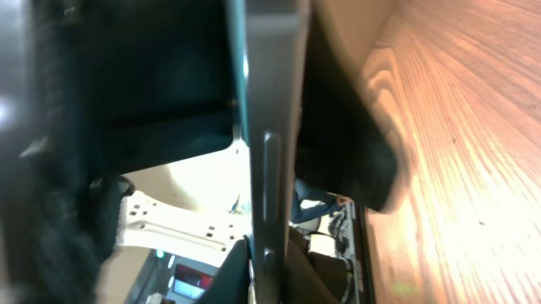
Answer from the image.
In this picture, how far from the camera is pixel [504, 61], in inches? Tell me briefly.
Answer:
The distance from the camera to pixel [504, 61] is 10 inches.
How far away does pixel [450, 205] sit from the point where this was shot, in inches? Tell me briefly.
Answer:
Measured from the camera, pixel [450, 205] is 11 inches away.
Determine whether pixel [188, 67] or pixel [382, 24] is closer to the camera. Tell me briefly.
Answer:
For pixel [188, 67] versus pixel [382, 24], closer to the camera is pixel [188, 67].
